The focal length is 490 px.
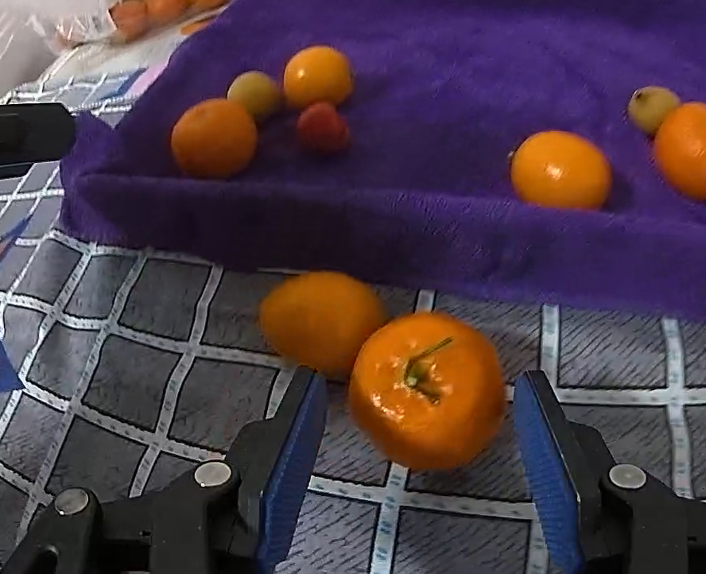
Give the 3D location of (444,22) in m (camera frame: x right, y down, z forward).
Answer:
(0.052, -0.160, 0.263)

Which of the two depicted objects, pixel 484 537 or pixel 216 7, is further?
pixel 216 7

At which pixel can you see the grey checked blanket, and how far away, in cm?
(172, 354), 17.7 cm

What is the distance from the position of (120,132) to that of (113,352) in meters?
0.103

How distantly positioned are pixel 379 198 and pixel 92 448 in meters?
0.139

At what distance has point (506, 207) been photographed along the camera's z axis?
0.449ft

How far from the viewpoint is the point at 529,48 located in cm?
23.4

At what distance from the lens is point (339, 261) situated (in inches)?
6.76

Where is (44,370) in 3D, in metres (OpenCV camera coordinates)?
(-0.136, 0.037, 0.182)

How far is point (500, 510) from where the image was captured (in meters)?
0.123

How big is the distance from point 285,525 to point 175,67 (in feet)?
0.802

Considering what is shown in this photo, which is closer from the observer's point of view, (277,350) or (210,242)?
(277,350)

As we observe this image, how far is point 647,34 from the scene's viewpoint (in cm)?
22.2

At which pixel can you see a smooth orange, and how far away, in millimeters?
(321, 322), 142 millimeters

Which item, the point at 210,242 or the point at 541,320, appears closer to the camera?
the point at 541,320

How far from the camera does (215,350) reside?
0.175 metres

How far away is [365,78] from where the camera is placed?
24.4 cm

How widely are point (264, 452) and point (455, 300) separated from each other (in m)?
0.096

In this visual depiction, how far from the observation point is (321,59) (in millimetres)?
216
